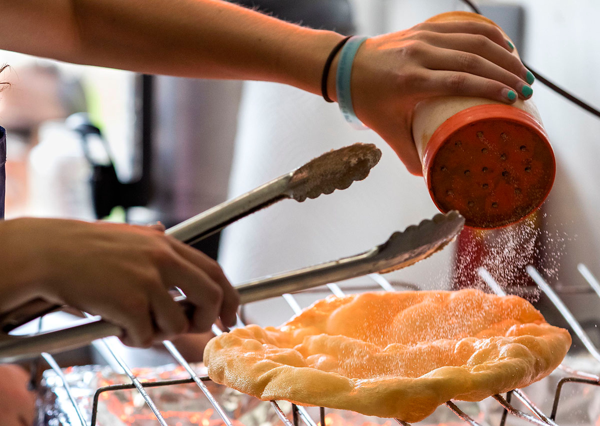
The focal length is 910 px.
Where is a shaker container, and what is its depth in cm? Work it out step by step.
Location: (484, 153)
Endpoints: (428, 20), (518, 220)
Size in pixels = sqrt((518 - 428)**2 + (220 - 20)**2) = 219 px
Actual size ~ 15.7 cm
Depth = focal length * actual size / size in pixels = 910 * 15.7 / 219 = 65.2 cm
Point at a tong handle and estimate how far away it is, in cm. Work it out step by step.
Location: (230, 211)
Endpoints: (174, 237), (291, 177)
Size in pixels = sqrt((291 - 174)**2 + (237 - 177)**2) = 131 px
Actual size ~ 8.3 cm
Depth = focal length * actual size / size in pixels = 910 * 8.3 / 131 = 57.7 cm
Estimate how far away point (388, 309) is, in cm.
76.1
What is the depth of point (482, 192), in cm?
66.7
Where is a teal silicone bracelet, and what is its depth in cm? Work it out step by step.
Location: (346, 80)
Endpoints: (347, 120), (352, 36)
Size in pixels = sqrt((352 - 347)**2 + (120 - 36)**2) = 84 px
Actual size ~ 6.7 cm
Depth = focal length * actual size / size in pixels = 910 * 6.7 / 84 = 72.6 cm
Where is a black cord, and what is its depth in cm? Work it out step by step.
Location: (329, 66)
Endpoints: (323, 98), (344, 37)
Size in pixels = sqrt((344 - 323)**2 + (98 - 37)**2) = 65 px
Actual size ~ 5.2 cm
Depth = focal length * actual size / size in pixels = 910 * 5.2 / 65 = 72.8 cm
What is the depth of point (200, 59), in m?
0.80
